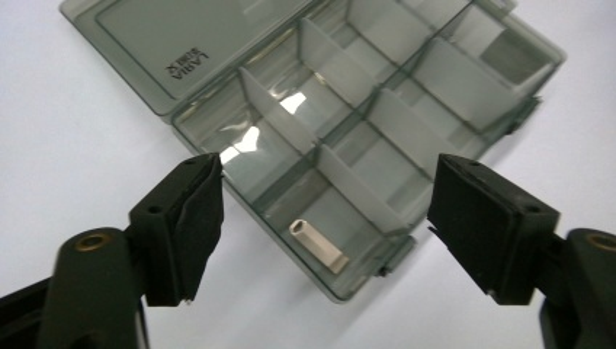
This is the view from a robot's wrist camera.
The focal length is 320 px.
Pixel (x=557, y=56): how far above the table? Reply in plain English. Its height is 3.9 cm.
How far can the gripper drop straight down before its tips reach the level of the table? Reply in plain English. The drop is 8.4 cm.
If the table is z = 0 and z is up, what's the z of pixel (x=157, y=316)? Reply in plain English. It's 0.0 cm up.
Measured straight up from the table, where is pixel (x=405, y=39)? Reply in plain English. It's 2.4 cm up.
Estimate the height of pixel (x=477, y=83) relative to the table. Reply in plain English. Its height is 3.5 cm.
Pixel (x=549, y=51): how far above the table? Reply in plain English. Its height is 3.9 cm.
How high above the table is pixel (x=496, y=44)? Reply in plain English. It's 2.1 cm up.
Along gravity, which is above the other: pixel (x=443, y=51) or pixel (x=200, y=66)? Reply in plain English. Pixel (x=443, y=51) is higher.
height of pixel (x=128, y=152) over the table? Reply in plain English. It's 0.0 cm up.
